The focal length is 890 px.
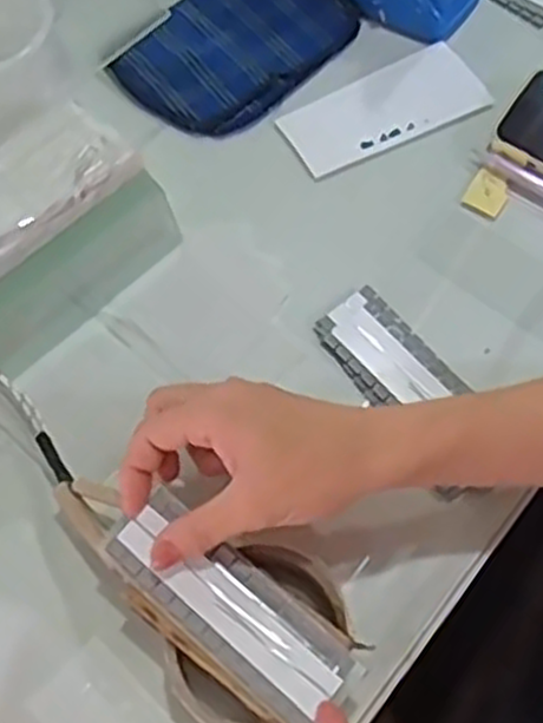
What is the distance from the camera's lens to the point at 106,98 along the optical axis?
61.8 cm

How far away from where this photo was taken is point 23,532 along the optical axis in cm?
48.8

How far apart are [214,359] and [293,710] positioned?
0.204 m

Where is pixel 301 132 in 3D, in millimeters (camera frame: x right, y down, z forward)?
(21, -156, 599)

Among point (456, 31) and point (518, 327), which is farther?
point (456, 31)

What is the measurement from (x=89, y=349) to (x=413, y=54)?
1.035ft

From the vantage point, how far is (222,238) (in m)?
0.567

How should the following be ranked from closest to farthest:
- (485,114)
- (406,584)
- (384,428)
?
1. (384,428)
2. (406,584)
3. (485,114)

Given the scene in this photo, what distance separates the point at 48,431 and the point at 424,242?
259 millimetres

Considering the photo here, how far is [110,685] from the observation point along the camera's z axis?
0.457 metres

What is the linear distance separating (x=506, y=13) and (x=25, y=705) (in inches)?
22.08

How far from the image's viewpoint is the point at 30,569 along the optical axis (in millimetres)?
479

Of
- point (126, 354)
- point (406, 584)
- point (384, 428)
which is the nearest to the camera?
point (384, 428)

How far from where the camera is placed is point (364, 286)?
55.1 centimetres

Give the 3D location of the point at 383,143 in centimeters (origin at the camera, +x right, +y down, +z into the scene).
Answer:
(7.7, -15.0, 60.1)

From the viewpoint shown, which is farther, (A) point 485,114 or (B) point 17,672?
(A) point 485,114

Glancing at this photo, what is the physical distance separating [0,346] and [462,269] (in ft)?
0.934

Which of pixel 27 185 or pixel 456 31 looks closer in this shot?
pixel 27 185

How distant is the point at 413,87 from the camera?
0.614 meters

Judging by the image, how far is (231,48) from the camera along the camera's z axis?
0.628 meters

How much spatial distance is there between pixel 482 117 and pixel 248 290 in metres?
0.206

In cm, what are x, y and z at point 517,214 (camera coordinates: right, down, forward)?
(16.2, -9.7, 57.7)

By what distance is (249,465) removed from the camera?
425 millimetres
